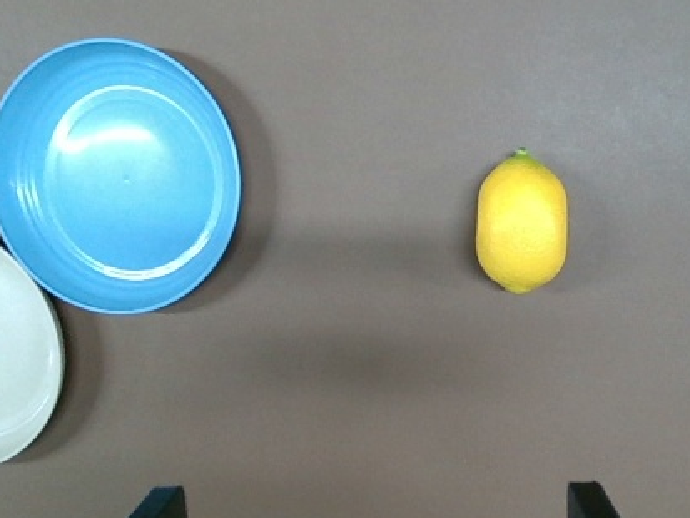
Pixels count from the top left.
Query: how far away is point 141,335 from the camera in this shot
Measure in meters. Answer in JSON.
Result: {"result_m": 0.524}
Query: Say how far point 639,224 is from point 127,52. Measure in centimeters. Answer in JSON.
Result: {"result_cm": 37.5}
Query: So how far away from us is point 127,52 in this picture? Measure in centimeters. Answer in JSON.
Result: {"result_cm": 47.3}
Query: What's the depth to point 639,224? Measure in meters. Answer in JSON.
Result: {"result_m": 0.419}
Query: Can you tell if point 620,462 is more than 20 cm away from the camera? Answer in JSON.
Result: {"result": true}
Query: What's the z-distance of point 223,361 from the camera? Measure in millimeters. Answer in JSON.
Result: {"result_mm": 509}
